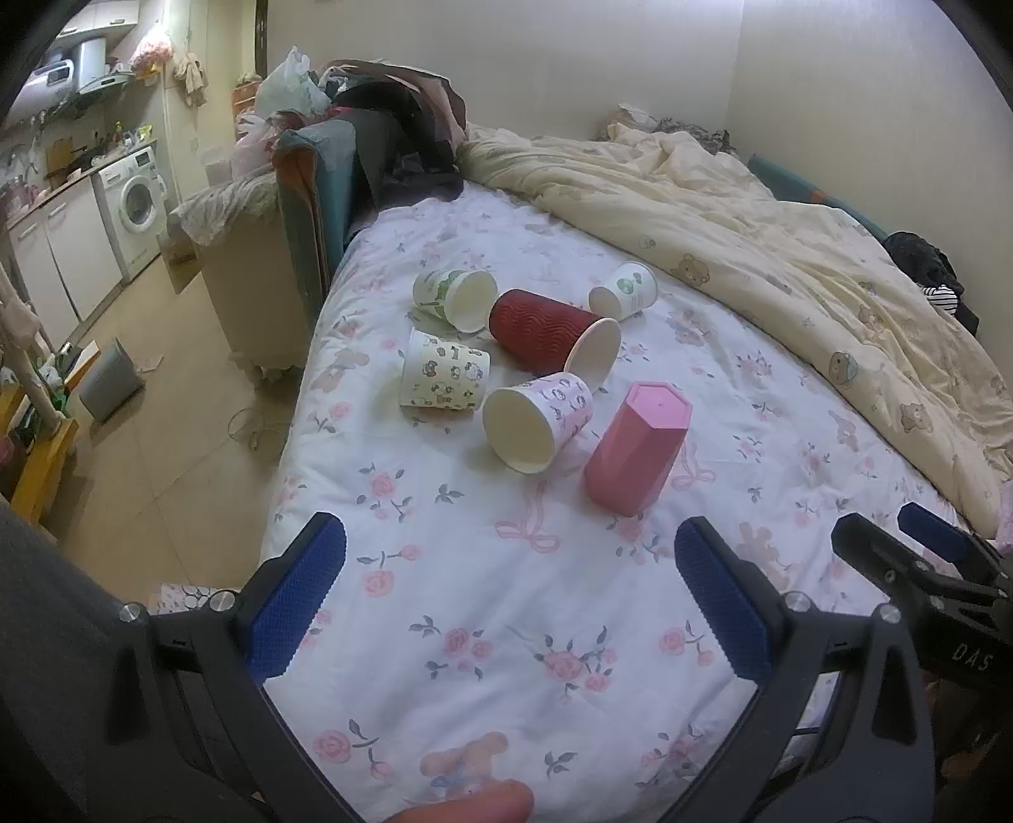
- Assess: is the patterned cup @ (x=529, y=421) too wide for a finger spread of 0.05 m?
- yes
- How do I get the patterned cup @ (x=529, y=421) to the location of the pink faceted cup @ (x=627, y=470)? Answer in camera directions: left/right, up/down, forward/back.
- right 0.070 m, down 0.035 m and back 0.012 m
